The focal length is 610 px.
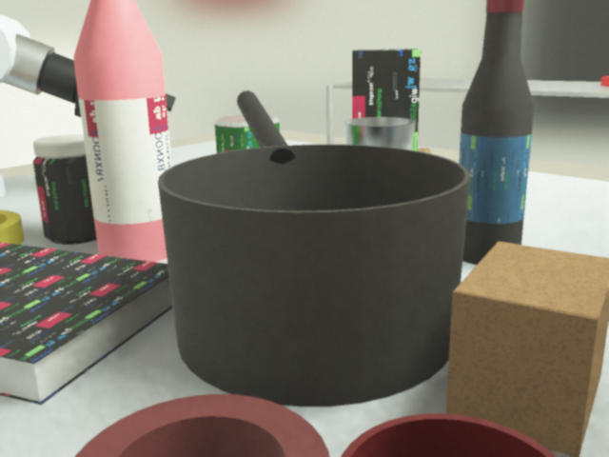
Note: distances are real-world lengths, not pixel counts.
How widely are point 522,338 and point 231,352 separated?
157mm

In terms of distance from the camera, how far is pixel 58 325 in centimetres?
39.0

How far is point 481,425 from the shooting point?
0.668 ft

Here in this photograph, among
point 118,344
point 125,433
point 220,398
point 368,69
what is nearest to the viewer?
point 125,433

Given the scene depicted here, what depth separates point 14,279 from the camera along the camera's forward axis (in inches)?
18.35

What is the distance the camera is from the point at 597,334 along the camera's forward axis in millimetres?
286

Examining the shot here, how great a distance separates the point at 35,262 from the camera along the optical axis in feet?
1.64

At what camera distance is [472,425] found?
205mm

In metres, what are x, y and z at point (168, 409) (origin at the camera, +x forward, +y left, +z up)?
(0.305, 0.067, -0.090)

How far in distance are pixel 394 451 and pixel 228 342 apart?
16.0 cm

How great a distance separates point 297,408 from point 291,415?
0.05 metres

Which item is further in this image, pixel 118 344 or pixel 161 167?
pixel 161 167

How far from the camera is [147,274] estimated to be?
0.47 m

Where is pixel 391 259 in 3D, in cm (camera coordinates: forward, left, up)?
(32.6, -4.6, -1.6)

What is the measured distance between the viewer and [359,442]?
0.642ft

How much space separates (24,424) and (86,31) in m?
0.33

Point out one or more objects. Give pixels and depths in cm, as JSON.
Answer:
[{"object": "bottle", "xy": [497, 135], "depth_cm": 51.1}, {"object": "box", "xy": [530, 342], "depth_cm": 29.7}]

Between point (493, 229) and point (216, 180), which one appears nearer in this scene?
point (216, 180)
